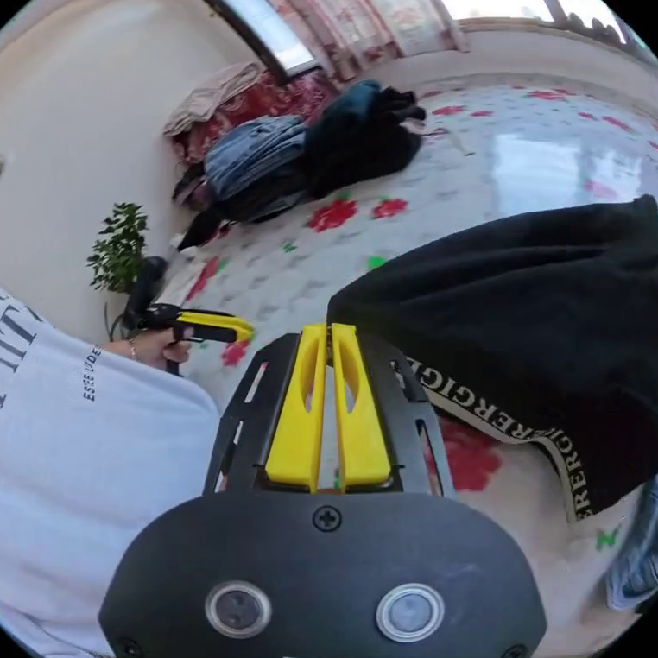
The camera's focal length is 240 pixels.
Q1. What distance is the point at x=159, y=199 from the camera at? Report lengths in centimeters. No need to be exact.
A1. 130 cm.

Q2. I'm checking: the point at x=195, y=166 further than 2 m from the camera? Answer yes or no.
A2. No.

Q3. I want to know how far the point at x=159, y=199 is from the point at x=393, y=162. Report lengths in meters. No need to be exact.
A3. 1.59 m.

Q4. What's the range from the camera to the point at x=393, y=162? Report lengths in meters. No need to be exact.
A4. 0.62 m.

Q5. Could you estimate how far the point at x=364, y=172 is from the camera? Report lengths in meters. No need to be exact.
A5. 0.67 m.

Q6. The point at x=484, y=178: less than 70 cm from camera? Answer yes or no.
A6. Yes.

